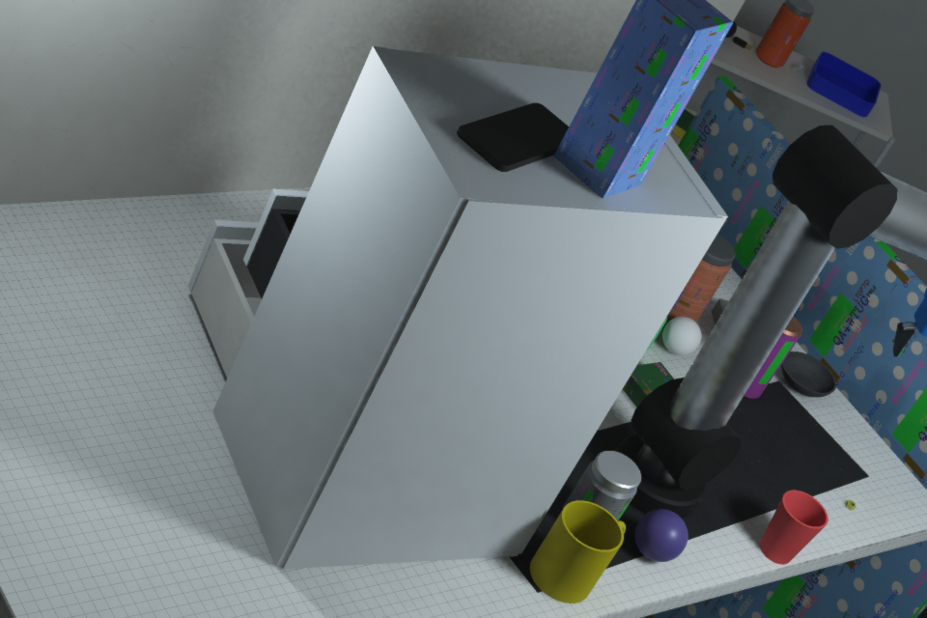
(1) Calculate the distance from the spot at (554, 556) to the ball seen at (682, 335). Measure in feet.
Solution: approx. 1.9ft
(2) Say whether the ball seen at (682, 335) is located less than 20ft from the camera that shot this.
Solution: yes
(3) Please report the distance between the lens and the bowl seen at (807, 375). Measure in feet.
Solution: approx. 9.2ft
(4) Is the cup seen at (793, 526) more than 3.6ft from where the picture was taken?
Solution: yes
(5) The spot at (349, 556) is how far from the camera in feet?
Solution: approx. 7.0ft
